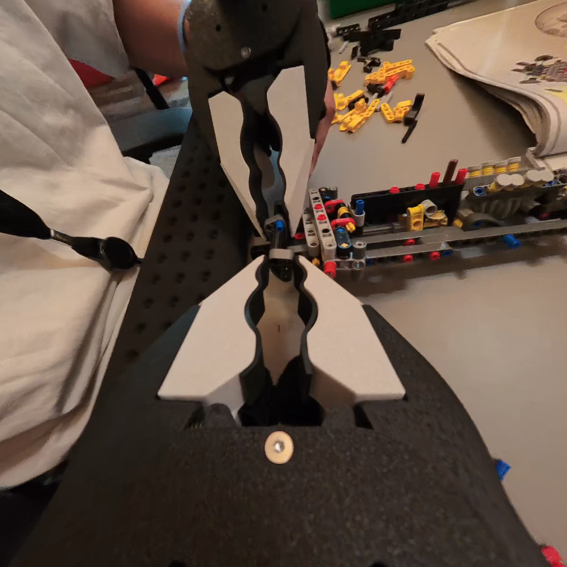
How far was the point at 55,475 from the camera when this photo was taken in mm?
210

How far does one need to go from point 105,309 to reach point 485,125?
0.398m

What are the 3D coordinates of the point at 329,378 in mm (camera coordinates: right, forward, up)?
(13, 67, -27)

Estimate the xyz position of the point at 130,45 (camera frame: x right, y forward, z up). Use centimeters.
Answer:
(-17.4, 27.0, 27.0)

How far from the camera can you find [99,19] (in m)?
0.242

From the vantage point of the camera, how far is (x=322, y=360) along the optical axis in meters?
0.073

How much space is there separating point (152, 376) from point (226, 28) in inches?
7.84

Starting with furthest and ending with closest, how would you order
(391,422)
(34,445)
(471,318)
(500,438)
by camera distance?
(34,445) > (471,318) > (500,438) > (391,422)

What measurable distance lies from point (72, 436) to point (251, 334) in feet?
0.799

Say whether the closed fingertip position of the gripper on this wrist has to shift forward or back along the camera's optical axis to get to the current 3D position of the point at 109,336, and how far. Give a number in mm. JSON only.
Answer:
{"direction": "forward", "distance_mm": 66}

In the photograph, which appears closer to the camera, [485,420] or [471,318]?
[485,420]

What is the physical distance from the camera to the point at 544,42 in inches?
10.21

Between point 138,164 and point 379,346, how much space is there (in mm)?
417

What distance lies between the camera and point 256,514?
0.041m

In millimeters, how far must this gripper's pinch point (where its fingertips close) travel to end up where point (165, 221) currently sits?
150

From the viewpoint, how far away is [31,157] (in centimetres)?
20.0

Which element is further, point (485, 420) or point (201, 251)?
point (201, 251)

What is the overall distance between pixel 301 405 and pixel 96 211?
0.853 ft

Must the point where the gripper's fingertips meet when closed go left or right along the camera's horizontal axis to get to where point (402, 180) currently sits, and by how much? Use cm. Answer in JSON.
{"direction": "right", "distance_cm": 11.3}

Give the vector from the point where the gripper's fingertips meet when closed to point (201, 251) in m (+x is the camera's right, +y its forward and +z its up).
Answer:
(-0.072, 0.057, 0.013)

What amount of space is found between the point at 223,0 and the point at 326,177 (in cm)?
14.4

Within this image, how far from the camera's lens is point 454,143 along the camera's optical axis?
230 millimetres

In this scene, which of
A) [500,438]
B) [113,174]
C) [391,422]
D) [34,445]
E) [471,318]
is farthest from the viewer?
[113,174]

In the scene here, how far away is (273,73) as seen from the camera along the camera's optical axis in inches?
6.08

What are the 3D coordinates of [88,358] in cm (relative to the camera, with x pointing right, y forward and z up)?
(-16.3, 19.9, -6.3)

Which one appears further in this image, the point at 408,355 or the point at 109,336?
the point at 109,336

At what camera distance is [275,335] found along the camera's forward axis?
0.185 meters
